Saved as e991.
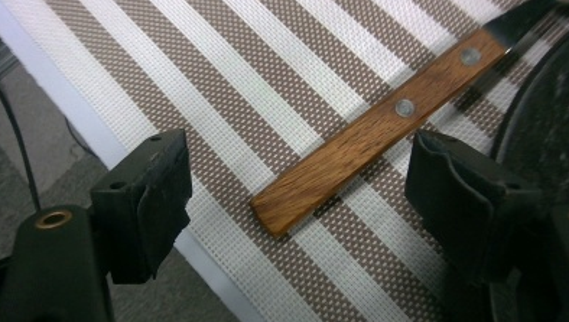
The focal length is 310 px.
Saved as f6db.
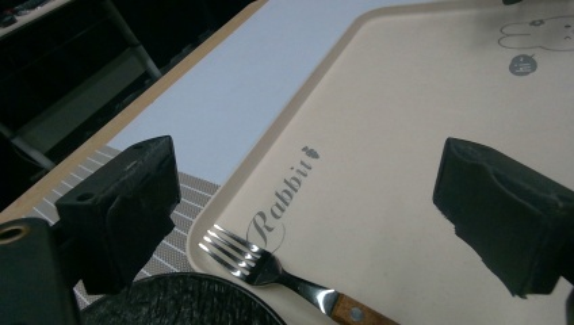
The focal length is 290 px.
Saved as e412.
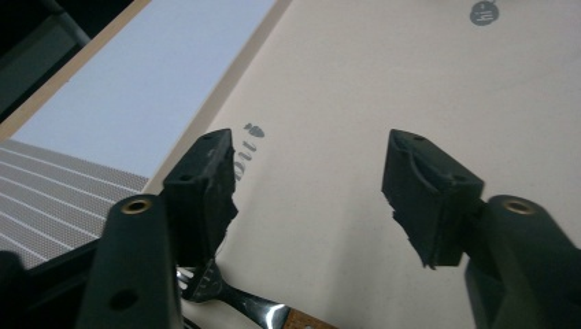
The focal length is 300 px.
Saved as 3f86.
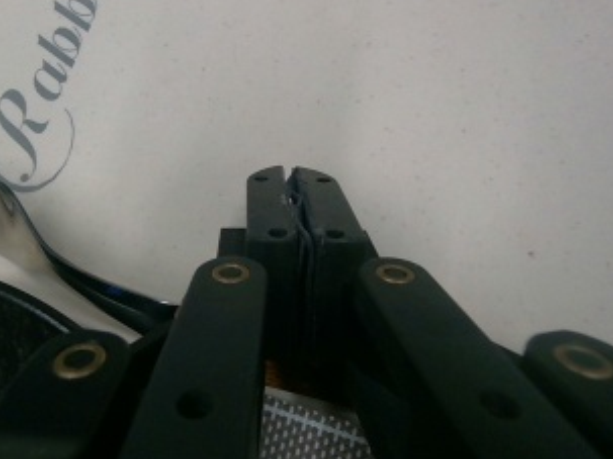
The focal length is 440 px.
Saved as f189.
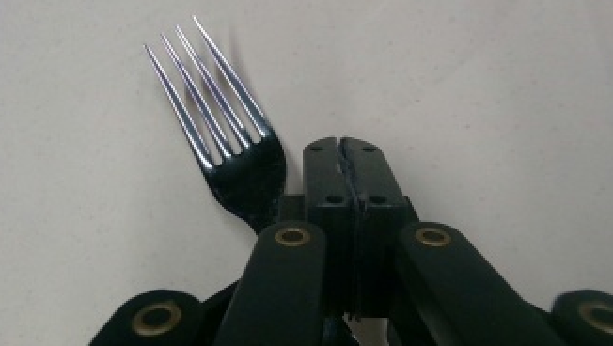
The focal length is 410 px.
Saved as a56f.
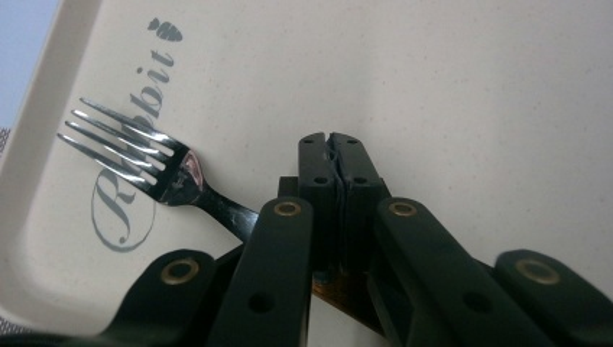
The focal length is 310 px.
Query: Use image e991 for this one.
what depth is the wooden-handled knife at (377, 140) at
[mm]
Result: Approximately 110 millimetres.
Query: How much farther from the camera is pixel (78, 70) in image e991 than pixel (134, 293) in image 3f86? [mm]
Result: 31 millimetres.
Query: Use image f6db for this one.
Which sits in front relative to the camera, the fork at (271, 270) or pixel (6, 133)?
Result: The fork at (271, 270).
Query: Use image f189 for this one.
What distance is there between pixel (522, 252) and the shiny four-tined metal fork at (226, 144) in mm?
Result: Approximately 85 millimetres.
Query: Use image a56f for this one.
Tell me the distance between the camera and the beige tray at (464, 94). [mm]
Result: Approximately 108 millimetres.
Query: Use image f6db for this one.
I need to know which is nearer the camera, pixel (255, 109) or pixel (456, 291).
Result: Pixel (456, 291).
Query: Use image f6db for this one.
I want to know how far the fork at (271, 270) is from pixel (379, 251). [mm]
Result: Approximately 67 millimetres.
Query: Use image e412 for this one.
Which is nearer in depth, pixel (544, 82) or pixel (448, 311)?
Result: Pixel (448, 311).
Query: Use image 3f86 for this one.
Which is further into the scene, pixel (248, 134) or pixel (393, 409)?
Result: Pixel (248, 134).
